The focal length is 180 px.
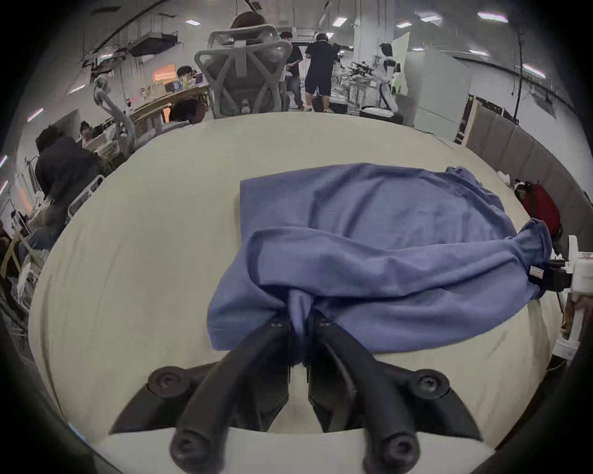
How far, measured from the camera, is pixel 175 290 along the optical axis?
0.15m

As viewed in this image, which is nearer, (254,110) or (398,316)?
(398,316)

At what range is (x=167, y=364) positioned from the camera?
0.10m

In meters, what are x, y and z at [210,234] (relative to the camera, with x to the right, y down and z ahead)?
(-0.106, -0.004, 0.199)

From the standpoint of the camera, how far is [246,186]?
0.21m

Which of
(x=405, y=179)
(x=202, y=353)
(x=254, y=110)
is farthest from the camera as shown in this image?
(x=254, y=110)

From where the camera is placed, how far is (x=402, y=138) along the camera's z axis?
0.51 metres

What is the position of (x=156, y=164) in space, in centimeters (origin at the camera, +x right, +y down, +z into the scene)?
(-41.2, -21.4, 38.0)

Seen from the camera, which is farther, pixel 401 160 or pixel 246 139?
pixel 246 139

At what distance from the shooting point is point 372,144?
41.6 centimetres

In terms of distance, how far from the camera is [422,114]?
1.93m

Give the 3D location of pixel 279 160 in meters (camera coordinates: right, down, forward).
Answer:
(-0.035, -0.154, 0.327)

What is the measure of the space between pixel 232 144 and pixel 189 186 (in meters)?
0.20

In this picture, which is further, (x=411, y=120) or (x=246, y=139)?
(x=411, y=120)

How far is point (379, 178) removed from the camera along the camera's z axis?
24.7cm

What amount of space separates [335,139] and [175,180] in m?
0.41

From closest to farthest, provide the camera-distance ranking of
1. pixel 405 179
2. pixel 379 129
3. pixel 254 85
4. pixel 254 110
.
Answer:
1. pixel 405 179
2. pixel 379 129
3. pixel 254 85
4. pixel 254 110

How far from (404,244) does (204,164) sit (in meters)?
0.40

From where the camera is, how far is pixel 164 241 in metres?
0.19

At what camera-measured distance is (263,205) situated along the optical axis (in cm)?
19.9

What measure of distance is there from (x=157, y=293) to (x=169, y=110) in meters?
2.81

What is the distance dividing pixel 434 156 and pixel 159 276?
0.73 m

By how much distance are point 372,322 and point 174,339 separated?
0.18 meters
